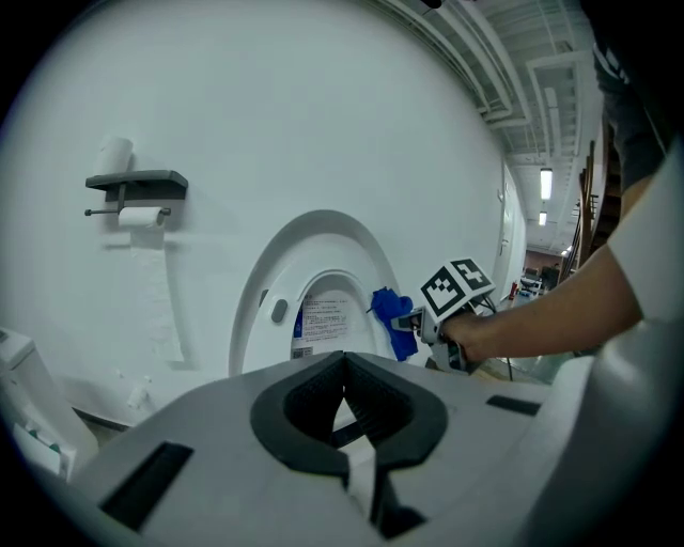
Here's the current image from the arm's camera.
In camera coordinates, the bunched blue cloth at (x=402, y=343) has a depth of 30.6 cm.
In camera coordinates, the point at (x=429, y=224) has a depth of 69.3 cm.
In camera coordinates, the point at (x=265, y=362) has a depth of 22.2 cm.
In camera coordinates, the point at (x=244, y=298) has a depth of 22.7 cm.
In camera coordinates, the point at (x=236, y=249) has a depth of 38.0 cm.
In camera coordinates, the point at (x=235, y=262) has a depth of 38.6 cm.
